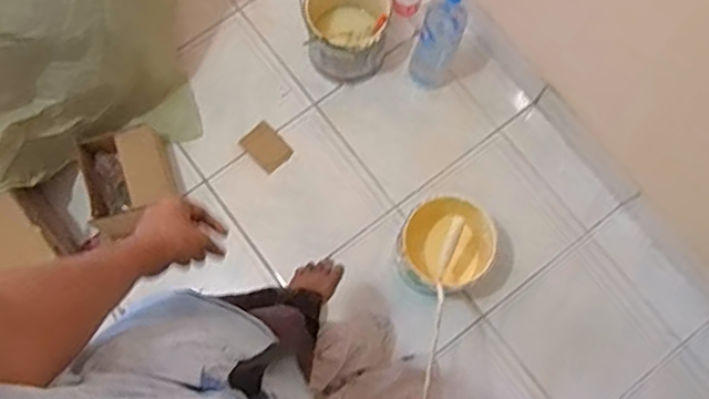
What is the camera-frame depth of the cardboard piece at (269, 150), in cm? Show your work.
Edges: (250, 130), (282, 164)
Real size across the line of sight ≈ 10.8 cm
Size in the image = √((282 - 250)² + (164 - 130)²) = 47 px
Focal length ≈ 650 px
Depth = focal length × real size / size in the image = 650 × 10.8 / 47 = 149.4 cm
